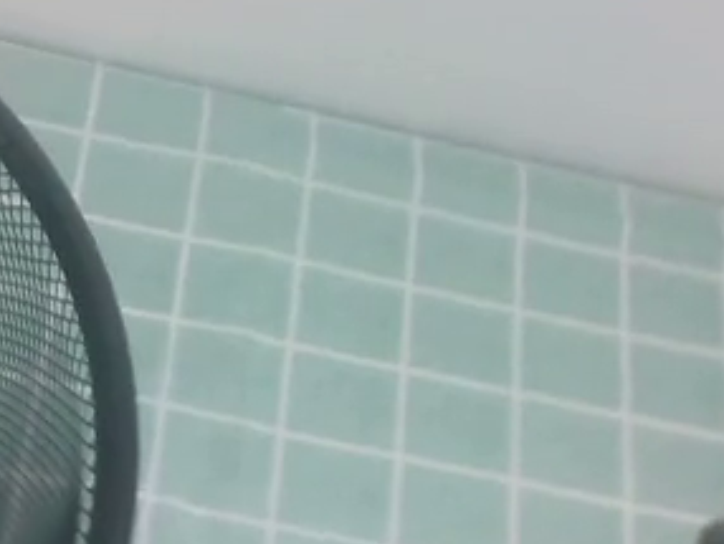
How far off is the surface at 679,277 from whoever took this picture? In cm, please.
66.1 centimetres.
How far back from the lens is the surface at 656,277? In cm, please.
65.8 centimetres.
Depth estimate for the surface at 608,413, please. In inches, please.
24.2 inches.
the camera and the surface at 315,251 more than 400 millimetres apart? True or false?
True.
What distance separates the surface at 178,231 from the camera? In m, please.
0.612 metres.
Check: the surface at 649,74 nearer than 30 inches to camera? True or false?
True.
